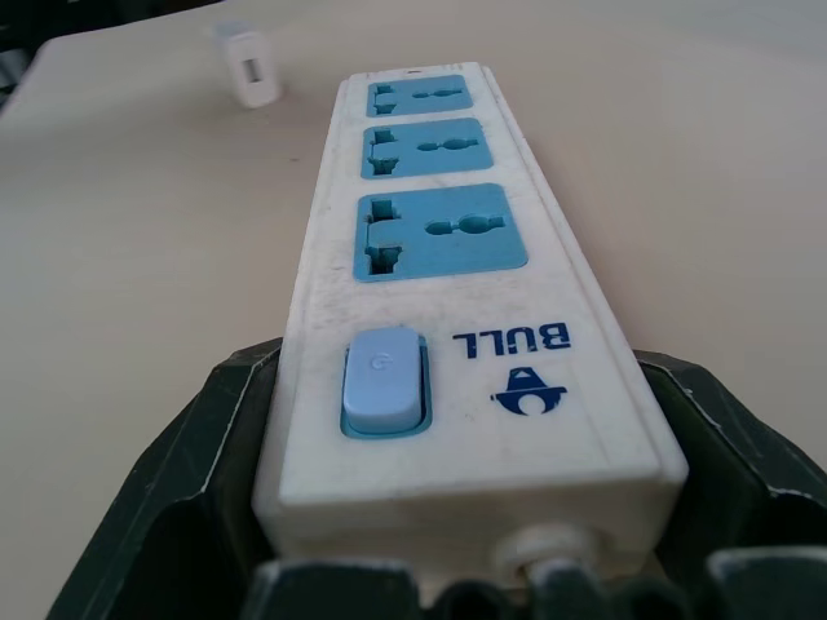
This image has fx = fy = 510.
Q1. Judging by the image, how wide do you think the blue switch located at (x=383, y=371) is in cm? Answer in a sentence.
A1. The width across the blue switch located at (x=383, y=371) works out to 1 centimeter.

Q2. Determine the distance from the blue switch located at (x=383, y=371) to the socket located at (x=427, y=233). (in cm) Answer in a sentence.
A2. A string stretched from the blue switch located at (x=383, y=371) to the socket located at (x=427, y=233) would measure 4 centimeters.

Q3. How far off is the power strip located at (x=486, y=438) from whoever took this picture in cm? Answer in a sentence.
A3. From the viewpoint of this photo, the power strip located at (x=486, y=438) is 7 centimeters away.

